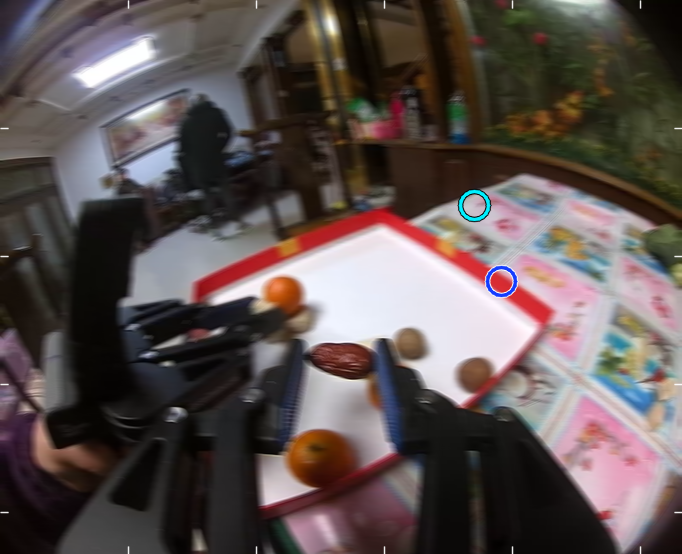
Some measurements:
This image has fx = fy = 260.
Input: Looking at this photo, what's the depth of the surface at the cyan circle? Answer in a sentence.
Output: Its depth is about 15 inches.
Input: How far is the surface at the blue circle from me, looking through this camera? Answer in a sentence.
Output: The depth is 8 inches.
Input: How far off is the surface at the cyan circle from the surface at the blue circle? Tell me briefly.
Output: About 10 inches apart.
